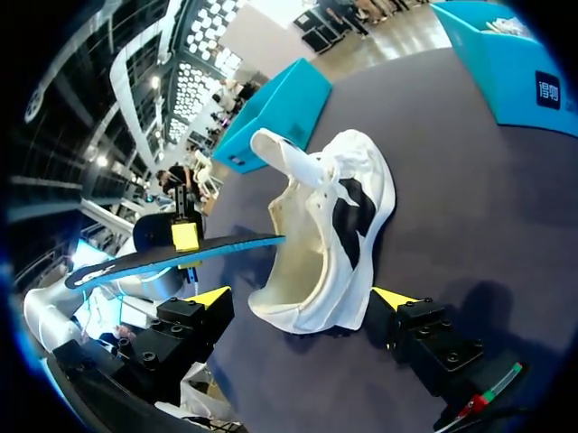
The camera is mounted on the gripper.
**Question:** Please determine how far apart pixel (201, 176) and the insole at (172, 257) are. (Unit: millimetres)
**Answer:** approx 2630 mm

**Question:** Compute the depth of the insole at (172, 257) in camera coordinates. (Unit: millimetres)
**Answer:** I'd say 128 mm.

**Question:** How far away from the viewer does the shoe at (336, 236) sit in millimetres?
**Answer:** Around 170 mm.

